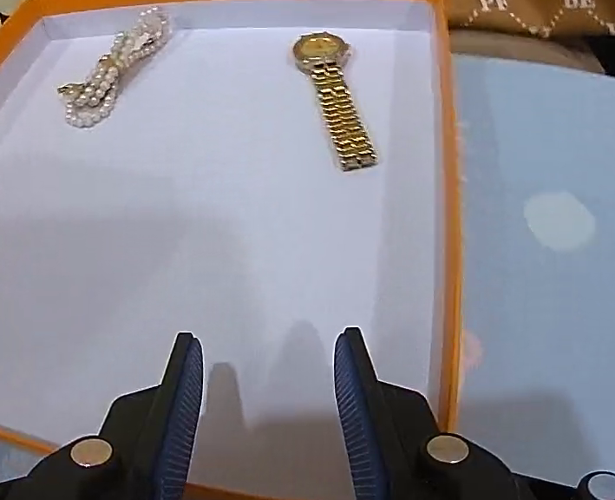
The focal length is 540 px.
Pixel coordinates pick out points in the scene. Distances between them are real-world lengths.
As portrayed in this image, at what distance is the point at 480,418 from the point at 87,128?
18.2 cm

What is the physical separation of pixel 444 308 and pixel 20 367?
0.418ft

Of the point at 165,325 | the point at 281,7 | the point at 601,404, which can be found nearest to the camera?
the point at 601,404

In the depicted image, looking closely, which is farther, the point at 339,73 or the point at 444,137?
the point at 339,73

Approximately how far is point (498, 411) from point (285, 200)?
0.09 m

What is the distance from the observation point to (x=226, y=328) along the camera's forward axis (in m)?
0.15

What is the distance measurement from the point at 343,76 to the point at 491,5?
0.390ft

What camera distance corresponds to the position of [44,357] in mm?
150

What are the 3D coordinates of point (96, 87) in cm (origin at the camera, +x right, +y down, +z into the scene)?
(-9.0, -6.9, 21.2)

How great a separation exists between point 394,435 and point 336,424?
4.8 centimetres

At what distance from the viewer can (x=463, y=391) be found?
134 mm

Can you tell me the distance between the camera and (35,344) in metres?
0.15

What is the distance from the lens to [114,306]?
15.9cm

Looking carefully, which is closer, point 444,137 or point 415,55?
point 444,137

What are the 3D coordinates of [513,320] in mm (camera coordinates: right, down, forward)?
(58, 20, 144)

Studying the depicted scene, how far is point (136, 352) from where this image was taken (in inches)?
5.88

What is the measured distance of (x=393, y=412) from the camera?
9.4 centimetres

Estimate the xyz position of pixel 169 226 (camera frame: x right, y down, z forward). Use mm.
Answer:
(-46, -8, 175)

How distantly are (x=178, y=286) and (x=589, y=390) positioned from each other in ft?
0.41

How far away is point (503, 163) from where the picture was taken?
0.585 feet

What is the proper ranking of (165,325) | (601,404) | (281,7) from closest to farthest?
(601,404), (165,325), (281,7)

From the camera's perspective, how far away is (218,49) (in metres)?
0.23

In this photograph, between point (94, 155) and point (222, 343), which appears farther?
point (94, 155)
